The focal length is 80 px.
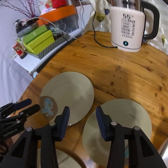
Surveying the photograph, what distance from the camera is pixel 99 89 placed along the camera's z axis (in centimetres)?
20.1

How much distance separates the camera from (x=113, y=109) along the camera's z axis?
152 mm

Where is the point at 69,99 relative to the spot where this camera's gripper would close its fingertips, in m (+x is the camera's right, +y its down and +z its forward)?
(-0.034, -0.005, 0.065)

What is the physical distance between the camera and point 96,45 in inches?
12.56

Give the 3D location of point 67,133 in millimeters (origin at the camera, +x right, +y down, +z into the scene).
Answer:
(-36, 114, 153)

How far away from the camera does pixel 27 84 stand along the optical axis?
0.950 meters

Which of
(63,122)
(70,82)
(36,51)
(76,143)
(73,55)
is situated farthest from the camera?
(36,51)

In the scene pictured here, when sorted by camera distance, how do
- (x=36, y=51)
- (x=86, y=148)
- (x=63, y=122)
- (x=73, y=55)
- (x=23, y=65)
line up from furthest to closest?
(x=23, y=65) > (x=36, y=51) > (x=73, y=55) > (x=86, y=148) > (x=63, y=122)

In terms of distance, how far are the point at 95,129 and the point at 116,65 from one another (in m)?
0.199

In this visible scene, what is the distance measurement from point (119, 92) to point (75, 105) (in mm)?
113

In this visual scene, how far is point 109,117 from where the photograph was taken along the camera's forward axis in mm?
87

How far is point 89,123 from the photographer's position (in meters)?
0.144

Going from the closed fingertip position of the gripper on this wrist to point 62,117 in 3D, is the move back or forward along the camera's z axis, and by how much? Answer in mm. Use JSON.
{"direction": "back", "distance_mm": 41}

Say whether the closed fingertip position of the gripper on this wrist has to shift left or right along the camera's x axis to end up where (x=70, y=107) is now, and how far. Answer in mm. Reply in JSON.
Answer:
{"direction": "left", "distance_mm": 30}

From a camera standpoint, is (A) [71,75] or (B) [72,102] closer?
(B) [72,102]

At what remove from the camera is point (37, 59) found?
370 mm

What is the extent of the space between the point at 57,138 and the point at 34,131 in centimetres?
2.8

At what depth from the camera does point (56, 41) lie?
14.79 inches

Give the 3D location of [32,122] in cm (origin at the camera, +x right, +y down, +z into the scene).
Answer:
(-15.2, 11.2, 18.2)

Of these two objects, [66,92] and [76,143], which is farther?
[66,92]

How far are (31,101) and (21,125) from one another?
10.8cm

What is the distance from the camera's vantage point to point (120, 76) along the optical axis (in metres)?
0.209

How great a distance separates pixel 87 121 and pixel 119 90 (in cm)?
11.0

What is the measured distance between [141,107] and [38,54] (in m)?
0.449

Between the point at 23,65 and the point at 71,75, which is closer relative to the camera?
the point at 71,75

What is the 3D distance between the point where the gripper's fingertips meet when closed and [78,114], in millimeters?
41

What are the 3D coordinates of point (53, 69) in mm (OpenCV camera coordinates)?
(-113, -54, 281)
